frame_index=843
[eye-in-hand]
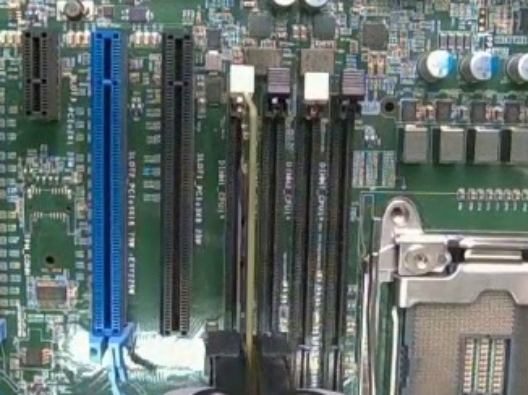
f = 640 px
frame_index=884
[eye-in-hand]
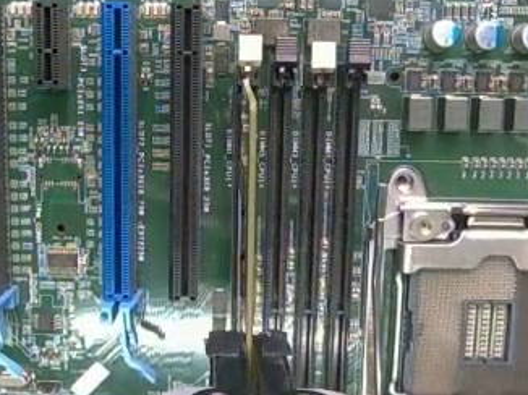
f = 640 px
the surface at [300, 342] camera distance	211 mm
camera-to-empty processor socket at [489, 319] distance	213 mm
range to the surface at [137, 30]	190 mm
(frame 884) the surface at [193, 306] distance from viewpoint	208 mm
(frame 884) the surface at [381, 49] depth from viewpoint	197 mm
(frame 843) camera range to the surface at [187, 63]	183 mm
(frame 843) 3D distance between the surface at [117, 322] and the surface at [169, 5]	97 mm
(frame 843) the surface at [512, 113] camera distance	198 mm
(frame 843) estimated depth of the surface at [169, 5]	188 mm
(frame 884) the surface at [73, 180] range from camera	198 mm
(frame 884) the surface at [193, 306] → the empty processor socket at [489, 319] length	95 mm
